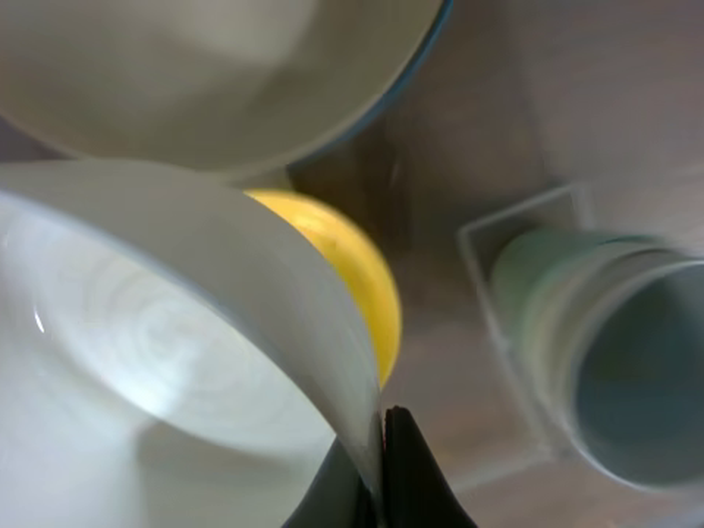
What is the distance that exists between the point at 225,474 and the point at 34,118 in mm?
152

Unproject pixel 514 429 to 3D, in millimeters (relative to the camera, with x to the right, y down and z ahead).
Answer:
(100, 102, 286)

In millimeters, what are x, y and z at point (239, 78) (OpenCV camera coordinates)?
(-53, -88, 228)

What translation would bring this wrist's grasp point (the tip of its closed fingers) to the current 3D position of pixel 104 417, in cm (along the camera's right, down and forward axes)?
(-7.4, 0.8, 4.1)

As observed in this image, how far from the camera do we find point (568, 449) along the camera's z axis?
0.945ft

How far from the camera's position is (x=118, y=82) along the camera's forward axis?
21.8 cm

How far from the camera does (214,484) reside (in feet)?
0.444

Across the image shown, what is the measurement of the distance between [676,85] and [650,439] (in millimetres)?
193

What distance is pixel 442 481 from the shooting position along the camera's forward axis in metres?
0.064

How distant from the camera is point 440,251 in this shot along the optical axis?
0.864 ft

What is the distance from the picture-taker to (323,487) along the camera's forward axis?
64 mm

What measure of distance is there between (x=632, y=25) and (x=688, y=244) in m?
0.124

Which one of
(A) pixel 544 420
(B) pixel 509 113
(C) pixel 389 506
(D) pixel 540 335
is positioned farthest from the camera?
(A) pixel 544 420

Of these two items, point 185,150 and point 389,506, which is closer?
point 389,506

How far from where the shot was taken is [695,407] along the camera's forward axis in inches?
5.93

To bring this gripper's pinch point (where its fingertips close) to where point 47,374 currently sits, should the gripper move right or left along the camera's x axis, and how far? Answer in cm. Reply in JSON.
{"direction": "left", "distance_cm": 8.5}

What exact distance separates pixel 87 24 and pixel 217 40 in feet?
0.183

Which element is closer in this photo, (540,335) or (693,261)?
(693,261)

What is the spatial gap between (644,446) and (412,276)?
143 millimetres

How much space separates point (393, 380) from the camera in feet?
0.921

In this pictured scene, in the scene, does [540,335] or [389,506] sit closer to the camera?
[389,506]

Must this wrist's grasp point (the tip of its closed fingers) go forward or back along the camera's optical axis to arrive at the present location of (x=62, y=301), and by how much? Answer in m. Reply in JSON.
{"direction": "forward", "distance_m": 0.032}

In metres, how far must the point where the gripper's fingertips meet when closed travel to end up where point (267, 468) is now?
0.054

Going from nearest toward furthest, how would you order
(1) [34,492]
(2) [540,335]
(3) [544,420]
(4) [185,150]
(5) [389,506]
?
(5) [389,506] < (1) [34,492] < (2) [540,335] < (4) [185,150] < (3) [544,420]

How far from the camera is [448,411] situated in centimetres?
28.4

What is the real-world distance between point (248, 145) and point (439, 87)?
10.8 centimetres

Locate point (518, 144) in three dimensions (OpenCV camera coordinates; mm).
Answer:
(89, -64, 250)
